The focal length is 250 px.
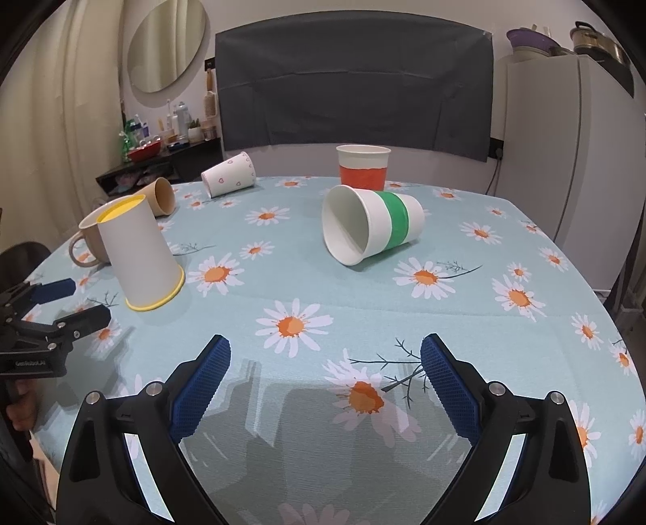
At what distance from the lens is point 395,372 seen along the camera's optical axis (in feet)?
0.472

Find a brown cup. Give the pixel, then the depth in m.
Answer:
[162, 196], 0.367 m

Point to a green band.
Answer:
(395, 221)

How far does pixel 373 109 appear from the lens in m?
0.792

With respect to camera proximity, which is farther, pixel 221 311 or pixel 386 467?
pixel 221 311

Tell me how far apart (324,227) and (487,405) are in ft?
0.733

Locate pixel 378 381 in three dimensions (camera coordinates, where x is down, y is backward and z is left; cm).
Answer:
(6.9, -13.9, -3.5)

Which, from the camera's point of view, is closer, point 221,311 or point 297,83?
point 221,311

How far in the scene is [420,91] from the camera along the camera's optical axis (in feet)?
2.324

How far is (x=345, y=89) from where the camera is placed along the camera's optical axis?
30.06 inches

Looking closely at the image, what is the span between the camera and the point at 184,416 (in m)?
0.060

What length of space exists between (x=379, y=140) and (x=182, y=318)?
3.066 ft

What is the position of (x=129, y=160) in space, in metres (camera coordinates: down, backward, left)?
(-0.555, -0.896, 0.981)

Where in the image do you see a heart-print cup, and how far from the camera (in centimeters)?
[229,175], 40.3 centimeters

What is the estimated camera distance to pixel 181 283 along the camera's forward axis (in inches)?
8.49

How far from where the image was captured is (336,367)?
0.490 feet

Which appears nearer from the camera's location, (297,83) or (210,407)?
(210,407)

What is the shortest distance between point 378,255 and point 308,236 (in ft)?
0.276

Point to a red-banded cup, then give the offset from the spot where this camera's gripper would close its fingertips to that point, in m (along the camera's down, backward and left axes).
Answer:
(363, 168), offset (-0.158, -0.153, -0.050)

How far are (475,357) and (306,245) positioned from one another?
199 mm

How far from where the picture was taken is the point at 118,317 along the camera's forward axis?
0.177 m
